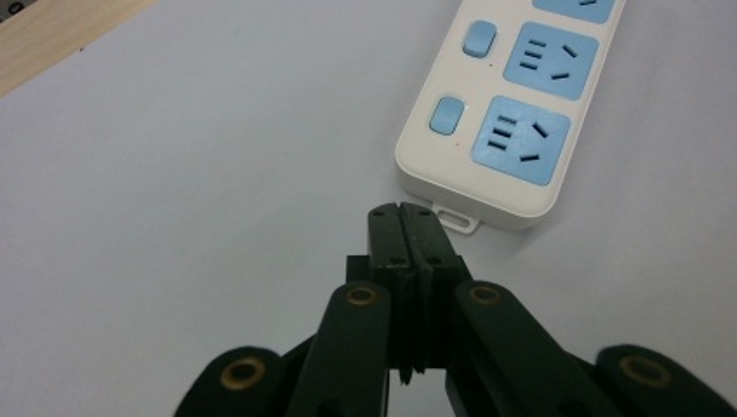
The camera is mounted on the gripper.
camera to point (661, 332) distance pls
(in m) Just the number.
0.164
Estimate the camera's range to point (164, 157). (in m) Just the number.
0.217
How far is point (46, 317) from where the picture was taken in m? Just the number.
0.199
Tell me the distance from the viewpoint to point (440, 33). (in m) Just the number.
0.217
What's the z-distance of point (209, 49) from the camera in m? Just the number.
0.235
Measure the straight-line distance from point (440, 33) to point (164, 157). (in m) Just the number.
0.175
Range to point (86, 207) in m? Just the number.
0.215
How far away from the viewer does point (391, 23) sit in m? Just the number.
0.224
